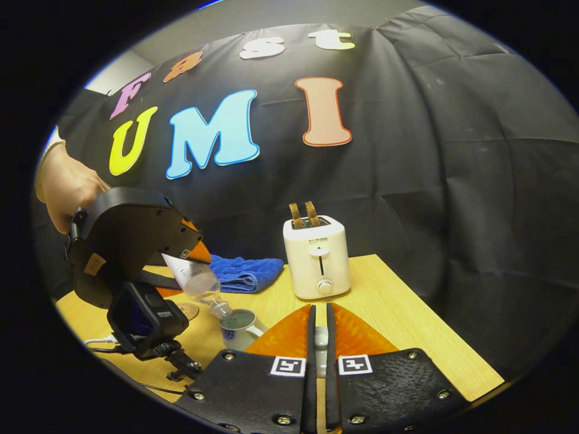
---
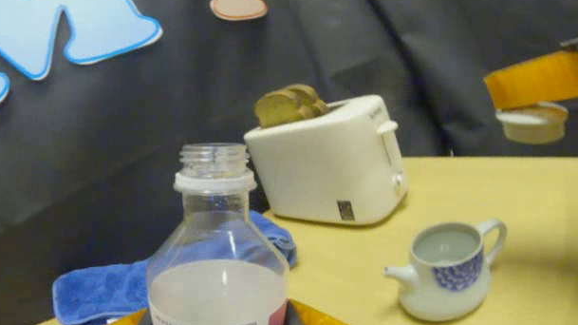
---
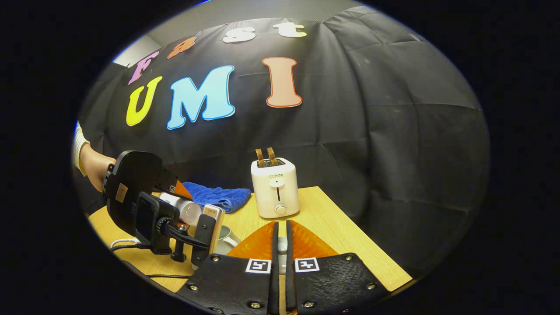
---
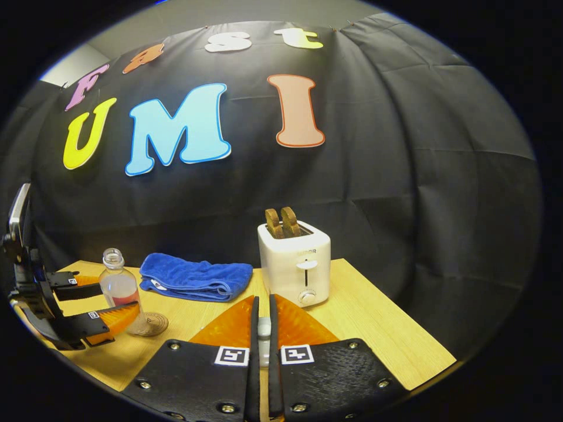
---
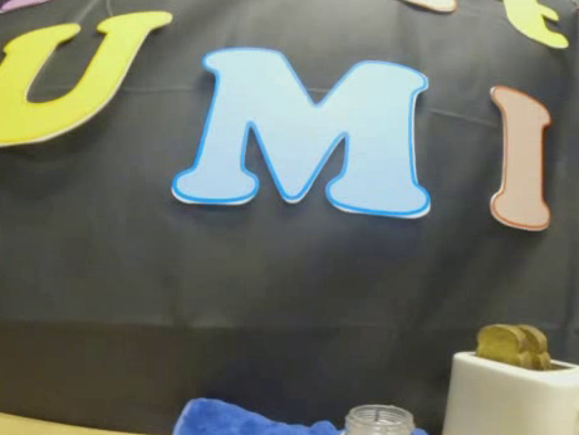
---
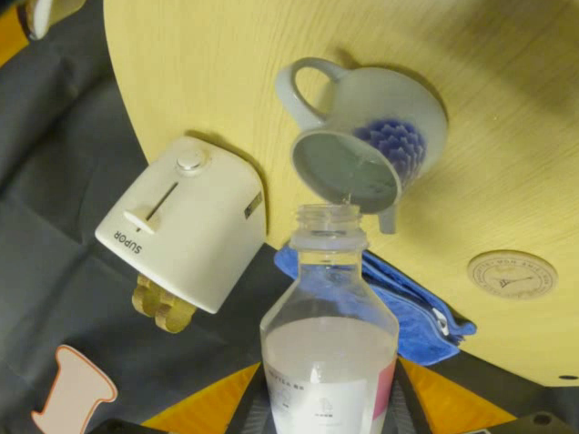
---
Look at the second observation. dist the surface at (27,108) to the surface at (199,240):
0.371 m
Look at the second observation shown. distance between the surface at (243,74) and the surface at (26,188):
0.379 m
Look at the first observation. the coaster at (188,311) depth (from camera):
0.332 m
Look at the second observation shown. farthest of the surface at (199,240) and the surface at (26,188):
The surface at (26,188)
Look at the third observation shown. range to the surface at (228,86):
0.496 m
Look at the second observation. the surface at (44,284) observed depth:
0.287 m
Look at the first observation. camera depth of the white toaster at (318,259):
0.345 m
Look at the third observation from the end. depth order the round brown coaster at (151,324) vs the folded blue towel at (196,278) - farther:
The folded blue towel
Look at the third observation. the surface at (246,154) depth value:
0.565 m
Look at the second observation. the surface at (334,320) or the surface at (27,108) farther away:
The surface at (27,108)
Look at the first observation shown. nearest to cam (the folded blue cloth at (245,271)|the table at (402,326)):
The table
